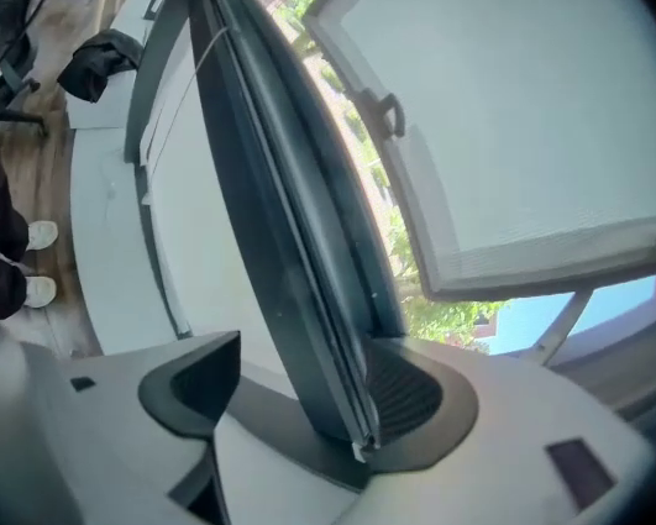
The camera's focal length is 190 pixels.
**In three-dimensional space, how far apart are the spot at pixel (383, 138) and the spot at pixel (431, 130)?
a: 5 cm b: 10 cm**
b

**Work out whether the spot at pixel (383, 138) or the spot at pixel (431, 130) is the more distant one.
a: the spot at pixel (431, 130) b: the spot at pixel (383, 138)**
b

**Depth-wise, which is further back, the spot at pixel (367, 72) or the spot at pixel (138, 236)?
a: the spot at pixel (138, 236) b: the spot at pixel (367, 72)**
a

**Report the depth value at the spot at pixel (455, 282).
a: 18 cm b: 67 cm c: 34 cm**
c

**distance camera the spot at pixel (426, 216)
a: 36 cm b: 18 cm c: 5 cm d: 9 cm**
a

**In this picture, how far from the camera is the spot at pixel (356, 80)?
a: 65 cm b: 31 cm**
b

